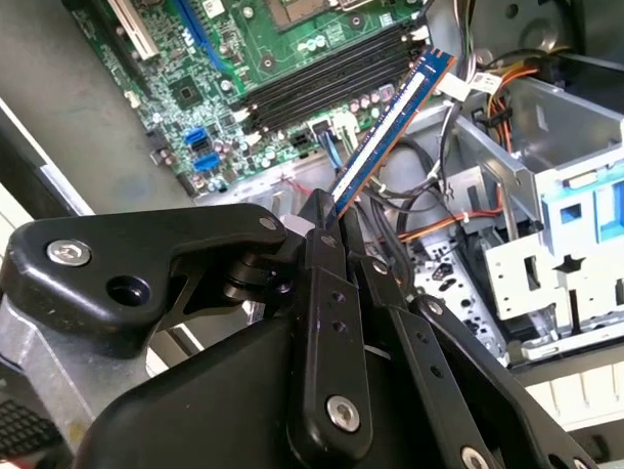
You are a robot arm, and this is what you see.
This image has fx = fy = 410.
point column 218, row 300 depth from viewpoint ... 10.5 cm
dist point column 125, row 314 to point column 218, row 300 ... 4.2 cm
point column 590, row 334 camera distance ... 26.9 cm
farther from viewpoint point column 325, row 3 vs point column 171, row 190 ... point column 171, row 190
